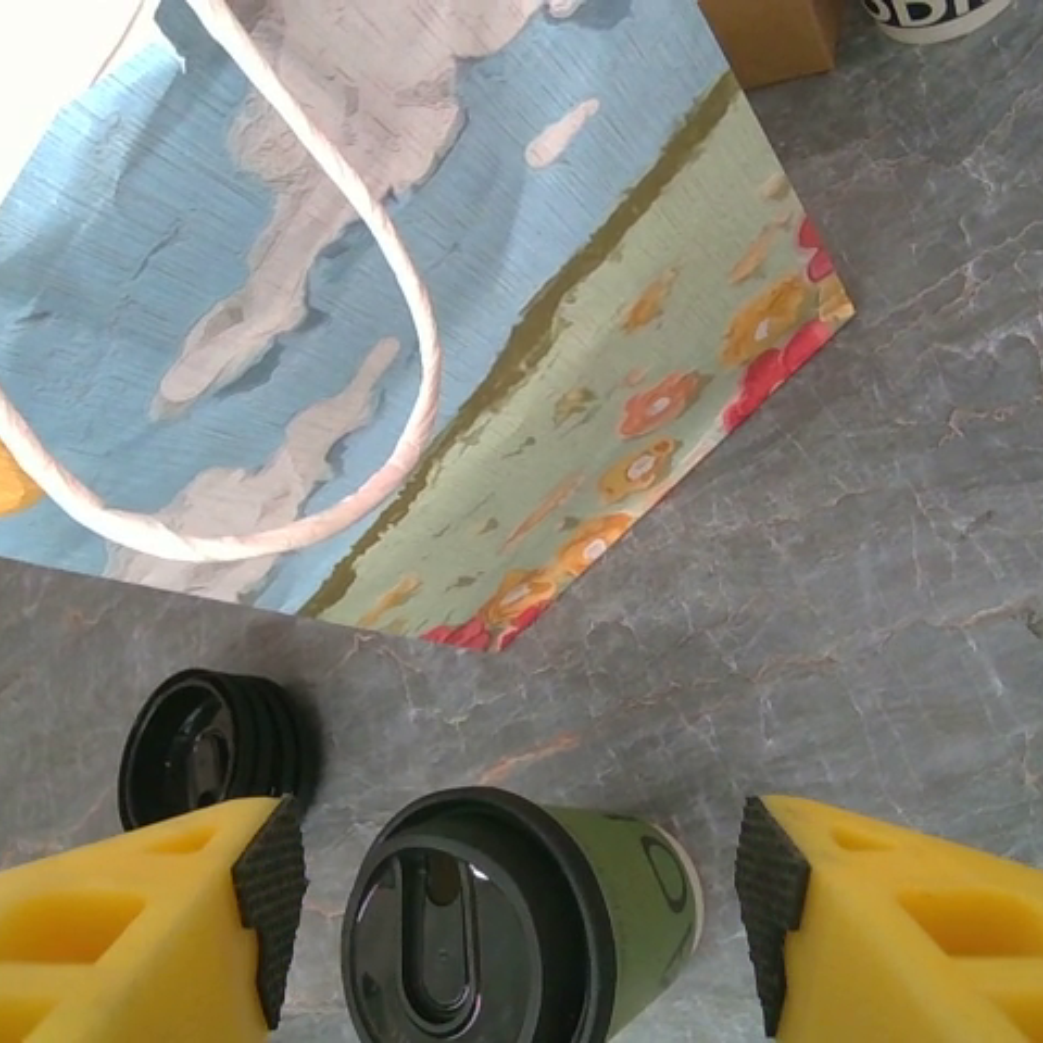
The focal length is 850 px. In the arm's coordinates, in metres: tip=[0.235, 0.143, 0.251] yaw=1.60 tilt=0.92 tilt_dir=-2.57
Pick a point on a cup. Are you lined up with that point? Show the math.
Cup: at (507, 924)
Going straight down, the gripper lands at: (921, 791)
Offset right in the image ≈ -0.084 m
Offset up in the image ≈ -0.032 m
Image right, in the arm's axes = (cos(yaw), sin(yaw)) = (cos(1.60), sin(1.60)) = (-0.029, 1.000)
Image up, in the arm's axes = (-sin(yaw), cos(yaw)) = (-1.000, -0.029)
Move = offset right · image right + offset up · image up = -0.084 · (-0.029, 1.000) + (-0.032) · (-1.000, -0.029) = (0.034, -0.083) m
Target = tip + move = (0.235, 0.143) + (0.034, -0.083) = (0.269, 0.060) m
Length of the move = √(0.034² + (-0.083)²) = 0.090 m
Lined up (within 0.02 m)? 0.090 ≥ 0.02, so no
